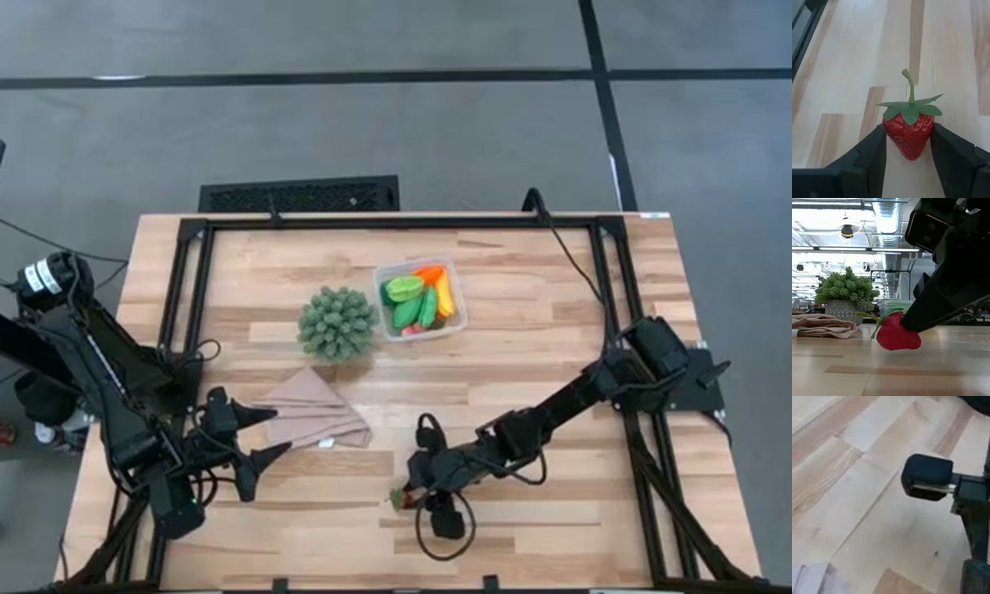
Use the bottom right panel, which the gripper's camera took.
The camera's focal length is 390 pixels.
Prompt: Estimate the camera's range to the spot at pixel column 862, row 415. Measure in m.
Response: About 0.535m.

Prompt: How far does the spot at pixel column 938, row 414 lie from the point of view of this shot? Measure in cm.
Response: About 62.2cm.

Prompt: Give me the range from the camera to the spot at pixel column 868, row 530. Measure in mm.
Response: About 371mm.

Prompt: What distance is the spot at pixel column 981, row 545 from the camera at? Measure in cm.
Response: About 34.3cm.

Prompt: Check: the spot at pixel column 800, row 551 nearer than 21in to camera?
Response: Yes.

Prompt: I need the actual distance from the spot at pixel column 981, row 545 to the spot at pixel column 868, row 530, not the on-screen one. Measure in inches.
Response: About 3.9in.

